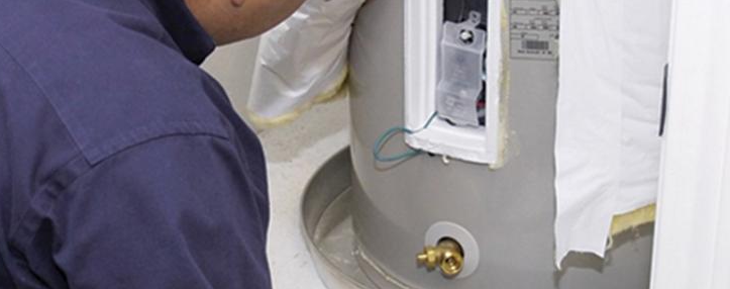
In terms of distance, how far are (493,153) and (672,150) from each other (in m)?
0.37

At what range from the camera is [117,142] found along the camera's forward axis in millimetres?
775

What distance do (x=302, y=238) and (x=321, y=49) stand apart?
31cm

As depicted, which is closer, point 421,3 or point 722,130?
point 722,130

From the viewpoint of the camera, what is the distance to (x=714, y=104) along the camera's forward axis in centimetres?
101

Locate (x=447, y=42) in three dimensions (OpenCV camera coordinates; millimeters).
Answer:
(90, -110, 1396)

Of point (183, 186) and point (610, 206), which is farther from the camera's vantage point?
point (610, 206)

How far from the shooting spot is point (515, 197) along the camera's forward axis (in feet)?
4.67

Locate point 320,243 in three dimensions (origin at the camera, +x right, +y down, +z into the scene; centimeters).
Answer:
(-6, 13, 174)

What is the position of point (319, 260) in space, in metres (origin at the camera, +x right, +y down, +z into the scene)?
(-0.06, 0.15, 1.61)

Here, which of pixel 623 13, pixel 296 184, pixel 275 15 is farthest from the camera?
pixel 296 184

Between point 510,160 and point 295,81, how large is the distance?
314 mm

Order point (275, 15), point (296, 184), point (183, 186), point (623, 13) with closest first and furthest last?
1. point (183, 186)
2. point (275, 15)
3. point (623, 13)
4. point (296, 184)

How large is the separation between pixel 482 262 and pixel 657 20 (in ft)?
1.24

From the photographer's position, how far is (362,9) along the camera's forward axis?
145 cm

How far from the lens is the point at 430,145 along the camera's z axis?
1.44 m

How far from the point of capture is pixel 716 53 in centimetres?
99

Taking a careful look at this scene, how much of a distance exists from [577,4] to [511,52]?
119mm

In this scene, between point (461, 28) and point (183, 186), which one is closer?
point (183, 186)

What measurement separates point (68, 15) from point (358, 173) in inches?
31.2

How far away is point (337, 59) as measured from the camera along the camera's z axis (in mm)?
1558

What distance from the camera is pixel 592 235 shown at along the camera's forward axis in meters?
1.37

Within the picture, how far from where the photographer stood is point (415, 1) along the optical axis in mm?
1378
